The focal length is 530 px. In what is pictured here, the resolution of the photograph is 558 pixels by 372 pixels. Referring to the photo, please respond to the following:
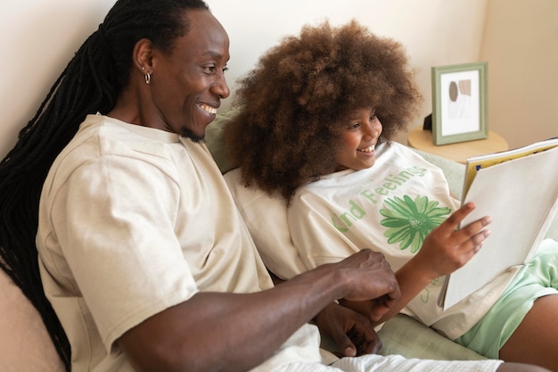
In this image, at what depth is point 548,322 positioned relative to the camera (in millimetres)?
1179

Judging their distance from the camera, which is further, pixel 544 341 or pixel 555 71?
pixel 555 71

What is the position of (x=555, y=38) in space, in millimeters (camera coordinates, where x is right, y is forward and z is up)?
(1313, 2494, 698)

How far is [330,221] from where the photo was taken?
1.34 m

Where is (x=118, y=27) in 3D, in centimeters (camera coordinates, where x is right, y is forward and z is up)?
(-36, 118, 36)

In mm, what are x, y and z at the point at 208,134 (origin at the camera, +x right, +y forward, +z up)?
(-204, 1512, 149)

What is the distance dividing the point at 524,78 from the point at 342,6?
4.03 feet

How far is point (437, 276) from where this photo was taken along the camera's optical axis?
1145 millimetres

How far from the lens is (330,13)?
1939mm

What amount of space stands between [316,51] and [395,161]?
412mm

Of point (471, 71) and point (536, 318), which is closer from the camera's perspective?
point (536, 318)

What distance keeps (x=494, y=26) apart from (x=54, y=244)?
2.48 metres

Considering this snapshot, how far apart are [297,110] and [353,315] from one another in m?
0.53

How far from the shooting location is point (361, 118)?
4.43 ft

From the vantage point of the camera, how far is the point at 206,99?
1.22m

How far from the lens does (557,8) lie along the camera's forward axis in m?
2.45

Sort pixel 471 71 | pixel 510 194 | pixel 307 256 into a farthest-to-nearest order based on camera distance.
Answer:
pixel 471 71, pixel 307 256, pixel 510 194

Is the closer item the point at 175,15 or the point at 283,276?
the point at 175,15

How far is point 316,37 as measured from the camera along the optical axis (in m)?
1.36

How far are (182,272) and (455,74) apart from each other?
5.84 ft

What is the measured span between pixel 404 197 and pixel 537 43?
167cm

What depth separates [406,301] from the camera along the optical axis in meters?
1.21

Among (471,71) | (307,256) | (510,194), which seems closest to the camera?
(510,194)
